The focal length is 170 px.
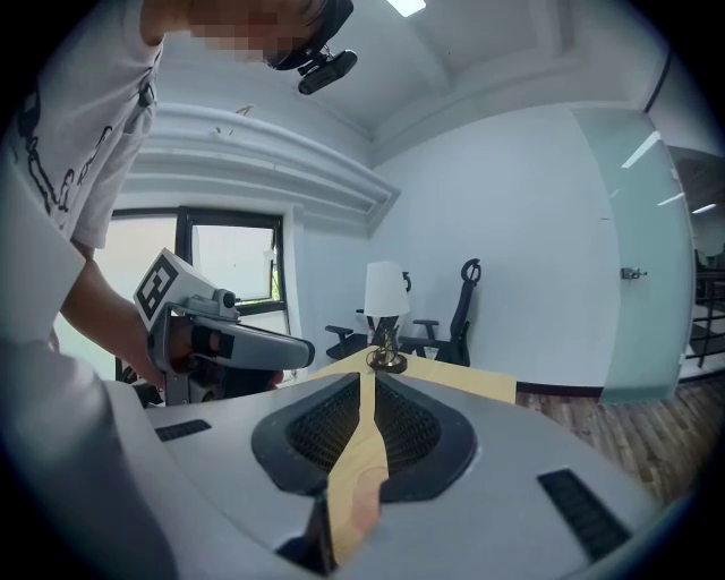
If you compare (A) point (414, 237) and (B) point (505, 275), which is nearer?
(B) point (505, 275)

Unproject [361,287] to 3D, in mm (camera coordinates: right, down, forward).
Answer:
(-18, -21, 2006)

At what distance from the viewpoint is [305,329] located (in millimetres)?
1460

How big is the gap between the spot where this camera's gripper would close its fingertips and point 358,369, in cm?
54.6

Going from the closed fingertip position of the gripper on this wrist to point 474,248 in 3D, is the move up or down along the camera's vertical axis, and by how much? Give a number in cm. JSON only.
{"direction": "up", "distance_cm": 39.3}

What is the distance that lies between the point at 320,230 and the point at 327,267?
0.385 meters

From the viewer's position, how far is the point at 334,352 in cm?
146.6

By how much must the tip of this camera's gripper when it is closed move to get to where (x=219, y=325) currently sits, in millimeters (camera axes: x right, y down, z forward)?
(-109, -23, 6)

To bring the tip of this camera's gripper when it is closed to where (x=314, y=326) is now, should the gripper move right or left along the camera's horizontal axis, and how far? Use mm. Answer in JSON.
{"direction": "left", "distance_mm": 463}

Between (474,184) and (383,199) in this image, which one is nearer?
(474,184)

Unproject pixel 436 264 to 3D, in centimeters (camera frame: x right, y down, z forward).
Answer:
(68.9, -23.0, 153.1)

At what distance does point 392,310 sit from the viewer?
52.0 cm

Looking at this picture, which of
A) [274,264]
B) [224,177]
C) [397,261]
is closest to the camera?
[224,177]

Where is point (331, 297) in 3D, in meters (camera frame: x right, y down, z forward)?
(-0.328, 0.086, 1.727)

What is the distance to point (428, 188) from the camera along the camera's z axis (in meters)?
1.502

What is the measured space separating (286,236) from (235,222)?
0.485 metres

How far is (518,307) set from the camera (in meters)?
1.060

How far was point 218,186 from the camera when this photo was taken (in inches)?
37.98

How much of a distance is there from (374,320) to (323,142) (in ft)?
6.887

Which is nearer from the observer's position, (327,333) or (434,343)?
(434,343)

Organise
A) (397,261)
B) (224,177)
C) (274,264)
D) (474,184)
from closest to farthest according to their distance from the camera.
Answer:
1. (224,177)
2. (474,184)
3. (274,264)
4. (397,261)

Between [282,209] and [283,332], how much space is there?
1210 millimetres

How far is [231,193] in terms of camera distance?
104.6cm

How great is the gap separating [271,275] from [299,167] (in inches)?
43.67

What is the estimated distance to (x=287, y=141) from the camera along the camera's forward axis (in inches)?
34.45

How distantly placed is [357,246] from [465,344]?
4.895 feet

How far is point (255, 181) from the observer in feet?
3.818
